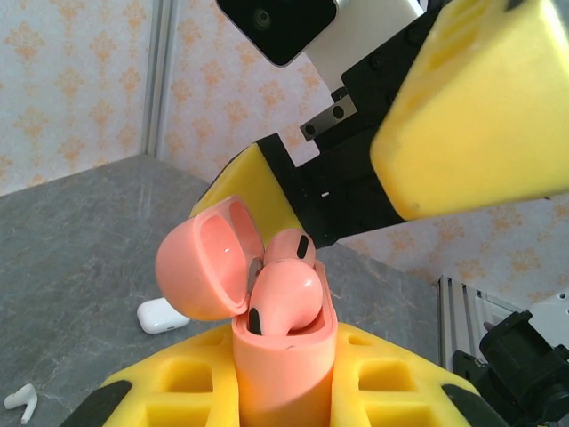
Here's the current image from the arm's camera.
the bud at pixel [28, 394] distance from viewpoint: 31.1 centimetres
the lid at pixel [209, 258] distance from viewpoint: 6.3 centimetres
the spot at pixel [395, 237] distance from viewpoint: 71.9 centimetres
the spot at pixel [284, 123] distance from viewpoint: 72.2 centimetres
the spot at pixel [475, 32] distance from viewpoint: 6.5 centimetres
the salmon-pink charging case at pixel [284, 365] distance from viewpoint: 6.1 centimetres
